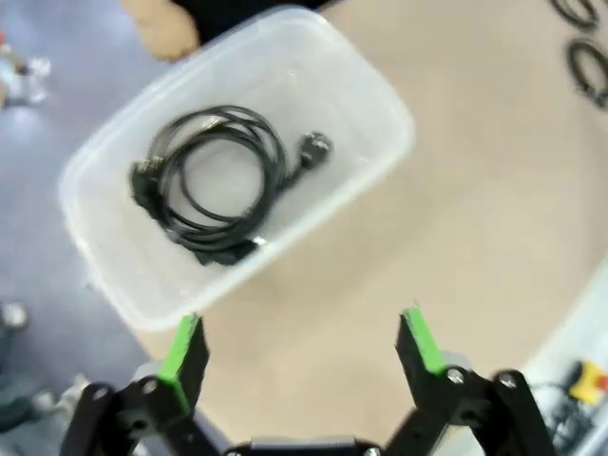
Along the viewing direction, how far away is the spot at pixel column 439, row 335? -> 403 millimetres
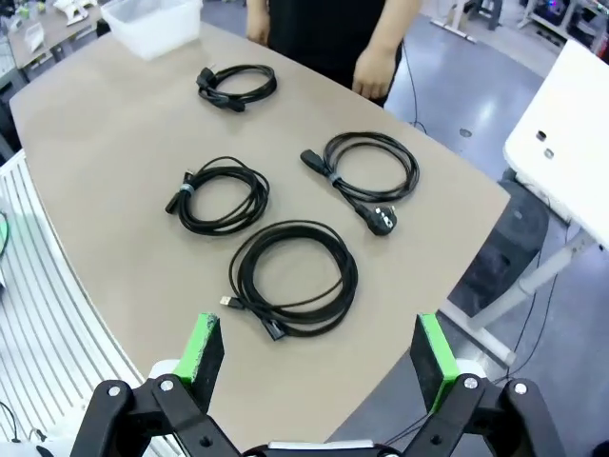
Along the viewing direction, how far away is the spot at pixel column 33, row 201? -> 697 millimetres
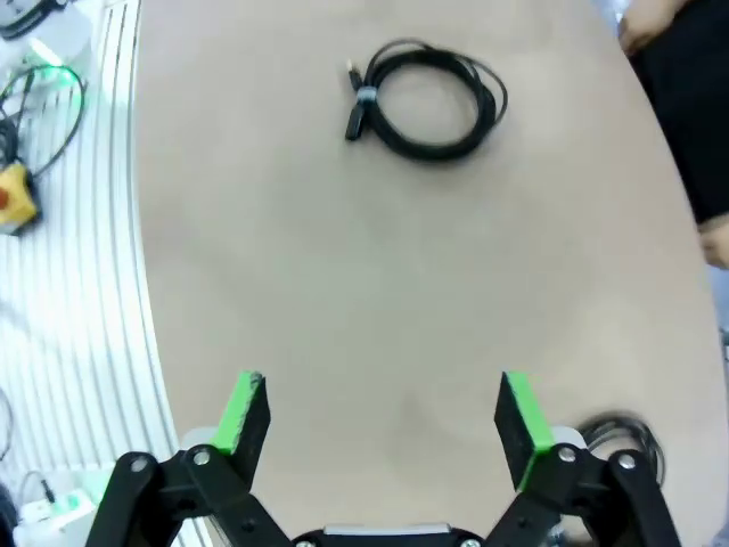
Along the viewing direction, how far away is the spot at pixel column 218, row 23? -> 368 millimetres
